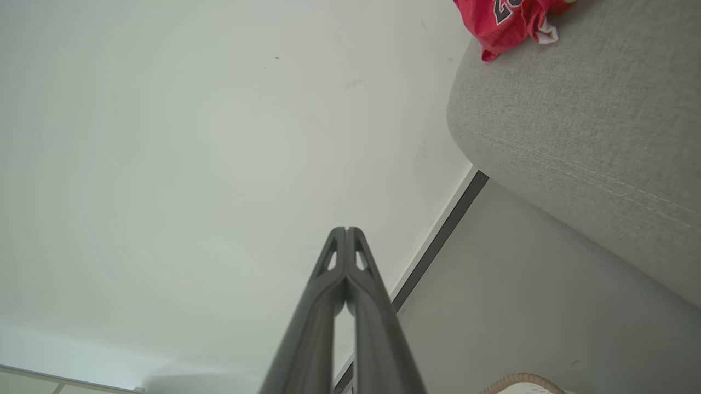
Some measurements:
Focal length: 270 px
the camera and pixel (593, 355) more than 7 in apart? Yes
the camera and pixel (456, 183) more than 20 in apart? Yes
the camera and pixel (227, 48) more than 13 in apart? Yes
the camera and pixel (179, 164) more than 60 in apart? No
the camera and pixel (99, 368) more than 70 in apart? No
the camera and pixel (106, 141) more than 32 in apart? No
